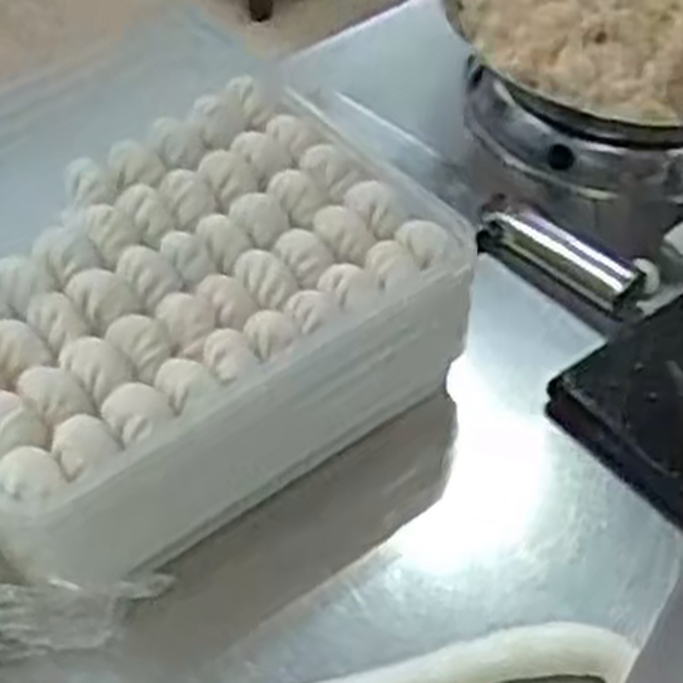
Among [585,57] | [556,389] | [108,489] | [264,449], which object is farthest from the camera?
[585,57]

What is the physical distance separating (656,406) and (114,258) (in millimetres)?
331

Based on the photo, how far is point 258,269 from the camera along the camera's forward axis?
65.1 centimetres

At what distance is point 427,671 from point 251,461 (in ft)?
0.483

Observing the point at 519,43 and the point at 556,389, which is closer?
the point at 556,389

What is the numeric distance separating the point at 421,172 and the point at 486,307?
149 millimetres

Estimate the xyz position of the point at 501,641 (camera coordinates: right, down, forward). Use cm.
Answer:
(8.3, 15.6, 59.2)

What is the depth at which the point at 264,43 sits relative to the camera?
2724 millimetres

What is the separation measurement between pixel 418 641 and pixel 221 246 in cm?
24.9

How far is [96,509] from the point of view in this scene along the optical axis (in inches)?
22.31

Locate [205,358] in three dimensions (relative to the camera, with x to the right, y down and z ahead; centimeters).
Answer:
(-7.2, 0.9, 60.9)

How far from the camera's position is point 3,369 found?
61.1cm

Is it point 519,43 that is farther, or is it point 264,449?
point 519,43

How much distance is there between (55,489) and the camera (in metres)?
0.550

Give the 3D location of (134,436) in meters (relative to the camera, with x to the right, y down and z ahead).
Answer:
(-0.102, 0.047, 0.569)

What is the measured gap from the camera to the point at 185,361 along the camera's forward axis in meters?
0.610

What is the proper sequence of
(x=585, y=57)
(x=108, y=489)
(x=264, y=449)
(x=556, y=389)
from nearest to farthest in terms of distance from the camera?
(x=108, y=489) < (x=264, y=449) < (x=556, y=389) < (x=585, y=57)

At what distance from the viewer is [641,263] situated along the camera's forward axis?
764 mm

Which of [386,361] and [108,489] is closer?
[108,489]

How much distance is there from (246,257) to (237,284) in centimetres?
1.9

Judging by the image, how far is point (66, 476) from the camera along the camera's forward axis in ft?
1.844

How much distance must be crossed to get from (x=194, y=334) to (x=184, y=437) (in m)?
0.066

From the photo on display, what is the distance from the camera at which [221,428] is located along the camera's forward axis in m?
0.598
